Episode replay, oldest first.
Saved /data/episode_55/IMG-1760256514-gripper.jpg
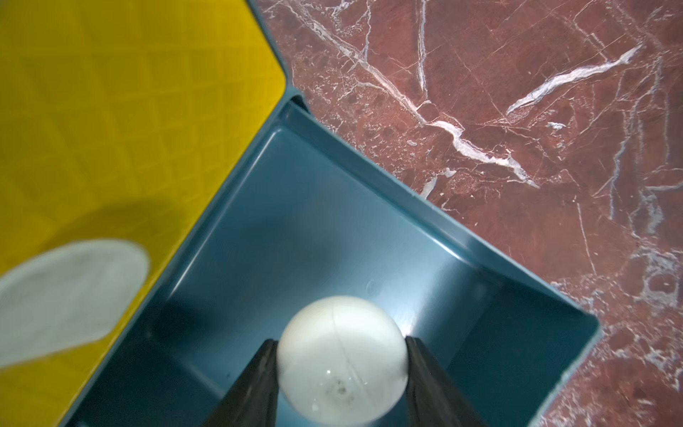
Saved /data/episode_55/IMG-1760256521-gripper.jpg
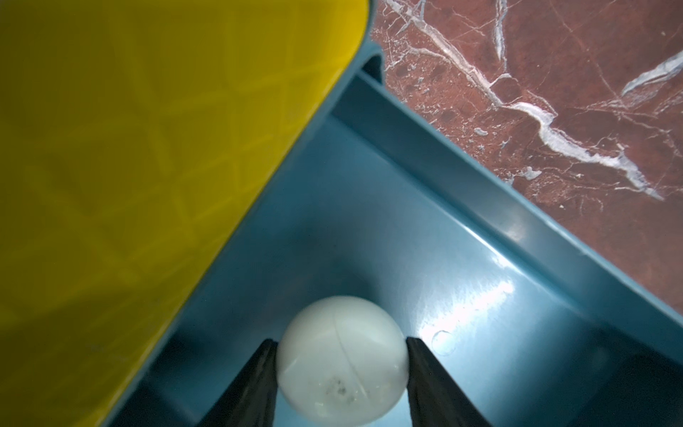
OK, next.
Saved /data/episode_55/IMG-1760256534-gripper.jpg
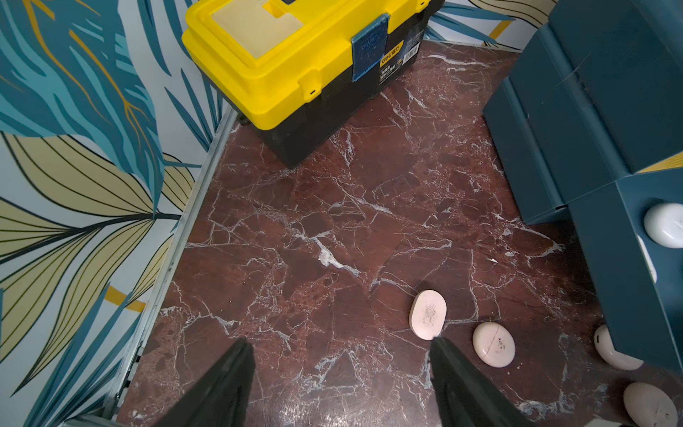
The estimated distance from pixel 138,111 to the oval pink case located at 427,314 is 47 cm.
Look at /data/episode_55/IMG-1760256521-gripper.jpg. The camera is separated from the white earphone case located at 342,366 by 8 cm.
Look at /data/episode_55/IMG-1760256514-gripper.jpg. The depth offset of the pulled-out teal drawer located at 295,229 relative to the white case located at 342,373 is 9 cm.
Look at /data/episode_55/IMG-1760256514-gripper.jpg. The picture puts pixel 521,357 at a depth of 12 cm.
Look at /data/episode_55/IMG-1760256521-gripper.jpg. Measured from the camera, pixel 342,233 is 12 cm away.
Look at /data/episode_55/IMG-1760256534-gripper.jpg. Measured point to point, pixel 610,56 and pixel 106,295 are 64 cm apart.
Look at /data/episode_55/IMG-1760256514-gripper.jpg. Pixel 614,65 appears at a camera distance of 23 cm.
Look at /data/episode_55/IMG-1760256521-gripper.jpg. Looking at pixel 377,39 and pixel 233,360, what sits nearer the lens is pixel 233,360.
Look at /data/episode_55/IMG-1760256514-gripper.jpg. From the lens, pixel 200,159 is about 9 cm away.
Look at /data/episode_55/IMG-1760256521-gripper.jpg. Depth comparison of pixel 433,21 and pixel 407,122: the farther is pixel 433,21.
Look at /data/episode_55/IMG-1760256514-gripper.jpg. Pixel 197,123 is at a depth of 8 cm.
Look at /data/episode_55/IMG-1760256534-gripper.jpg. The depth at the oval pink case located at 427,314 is 31 cm.
